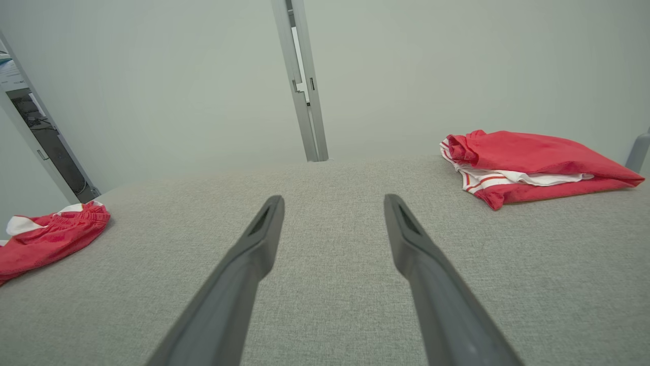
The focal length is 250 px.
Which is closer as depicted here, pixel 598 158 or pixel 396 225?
pixel 396 225

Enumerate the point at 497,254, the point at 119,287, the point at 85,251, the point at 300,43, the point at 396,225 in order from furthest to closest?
the point at 300,43 → the point at 85,251 → the point at 119,287 → the point at 497,254 → the point at 396,225

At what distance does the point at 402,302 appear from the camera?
8.61 inches

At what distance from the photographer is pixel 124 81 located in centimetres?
82.8

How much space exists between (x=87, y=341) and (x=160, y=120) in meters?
0.822

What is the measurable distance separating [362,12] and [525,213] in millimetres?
611

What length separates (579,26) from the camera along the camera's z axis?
0.580 m

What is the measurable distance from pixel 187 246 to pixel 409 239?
332 mm

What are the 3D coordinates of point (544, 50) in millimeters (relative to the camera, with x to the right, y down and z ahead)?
(567, -339, 619)

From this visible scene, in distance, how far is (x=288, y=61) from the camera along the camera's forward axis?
0.730 metres

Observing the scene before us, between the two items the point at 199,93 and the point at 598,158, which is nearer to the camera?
the point at 598,158

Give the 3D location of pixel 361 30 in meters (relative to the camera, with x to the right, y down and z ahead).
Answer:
(0.100, -0.404, 0.663)

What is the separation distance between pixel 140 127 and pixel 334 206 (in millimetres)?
920

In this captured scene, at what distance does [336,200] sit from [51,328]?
36.7 cm

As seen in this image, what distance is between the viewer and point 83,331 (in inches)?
9.82

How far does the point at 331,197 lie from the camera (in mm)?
375

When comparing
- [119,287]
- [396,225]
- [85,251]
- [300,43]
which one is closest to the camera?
[396,225]

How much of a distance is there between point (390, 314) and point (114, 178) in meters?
1.279

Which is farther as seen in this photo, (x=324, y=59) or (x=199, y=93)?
(x=199, y=93)

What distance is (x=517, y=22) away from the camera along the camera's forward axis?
0.600 m

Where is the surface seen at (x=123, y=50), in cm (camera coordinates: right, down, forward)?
(-64.6, -42.4, 77.6)

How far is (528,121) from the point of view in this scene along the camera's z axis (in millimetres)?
709

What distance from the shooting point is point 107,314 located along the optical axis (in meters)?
0.261
